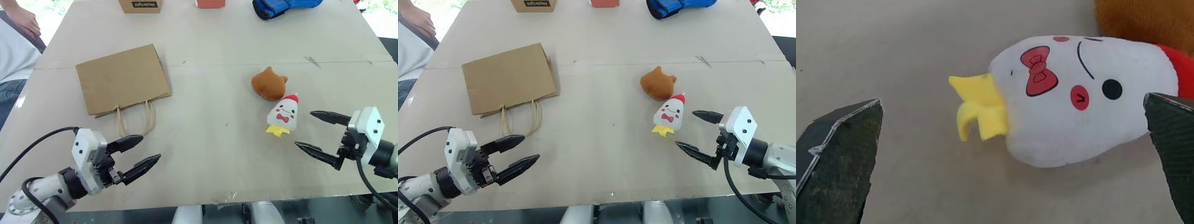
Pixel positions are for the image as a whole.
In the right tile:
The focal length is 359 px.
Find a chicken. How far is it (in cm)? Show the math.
Pixel: (1084, 97)
Endpoints: (1067, 36), (1114, 146)
Size in pixels = sqrt((1114 - 1067)**2 + (146 - 36)**2) = 120 px
Real size ~ 5.2 cm
Distance from the camera = focal length * real size / size in pixels = 359 * 5.2 / 120 = 15.6 cm
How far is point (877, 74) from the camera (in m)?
0.194
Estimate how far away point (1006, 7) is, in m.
0.228
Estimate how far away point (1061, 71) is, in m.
0.150
